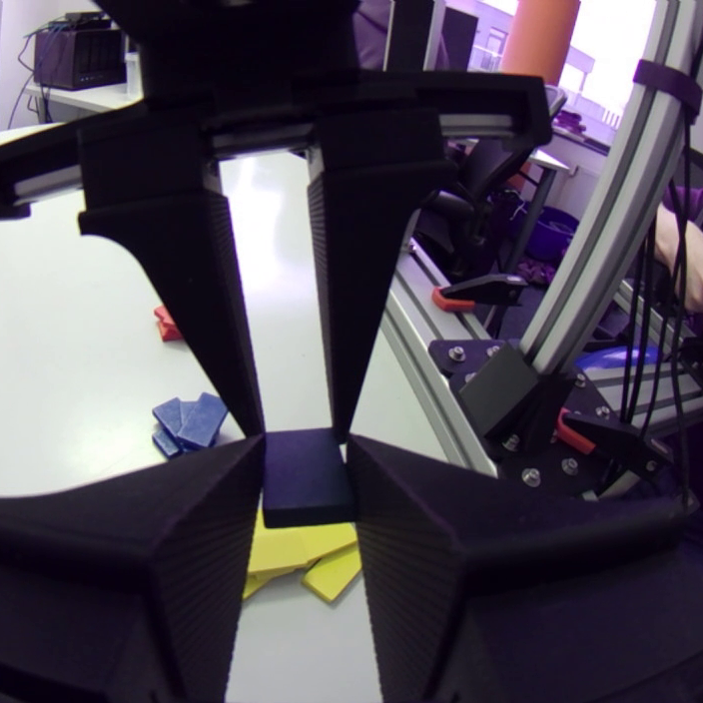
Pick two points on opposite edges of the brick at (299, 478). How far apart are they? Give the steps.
Actual span ~ 2.0 cm
Edge pixels: (264, 481), (346, 474)
Span in the image = sqrt((346 - 264)**2 + (481 - 474)**2) = 82 px
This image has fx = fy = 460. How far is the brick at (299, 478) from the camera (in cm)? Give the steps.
Depth = focal length * actual span / span in the image = 460 * 2.0 / 82 = 11.2 cm
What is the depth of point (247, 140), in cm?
11.0
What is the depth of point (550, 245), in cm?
261.0
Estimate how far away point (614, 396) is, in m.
0.352
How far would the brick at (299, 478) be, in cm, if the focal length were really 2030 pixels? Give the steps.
Depth = focal length * actual span / span in the image = 2030 * 2.0 / 82 = 49.5 cm
